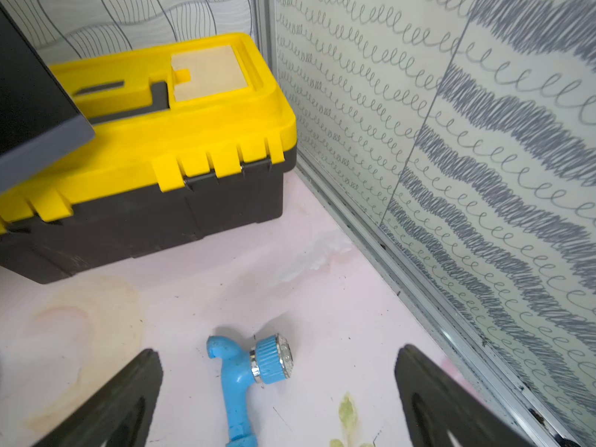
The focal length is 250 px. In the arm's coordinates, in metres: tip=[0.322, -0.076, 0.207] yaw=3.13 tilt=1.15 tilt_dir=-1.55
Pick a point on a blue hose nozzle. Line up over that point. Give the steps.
Blue hose nozzle: at (242, 371)
Where the gripper would land: (287, 409)
Gap right in the picture ≈ -0.041 m
Gap up in the picture ≈ 0.025 m
Picture right, in the arm's axes = (cos(yaw), sin(yaw)) = (cos(3.13), sin(3.13)) = (-1.000, 0.012)
Picture up, in the arm's axes = (-sin(yaw), cos(yaw)) = (-0.012, -1.000)
Move = gap right × picture right + gap up × picture up = -0.041 × (-1.000, 0.012) + 0.025 × (-0.012, -1.000) = (0.041, -0.025) m
Goal = tip + move = (0.322, -0.076) + (0.041, -0.025) = (0.363, -0.101) m
Distance to move = √(0.041² + (-0.025)²) = 0.048 m
Already lined up (within 0.02 m)? 0.048 ≥ 0.02, so no
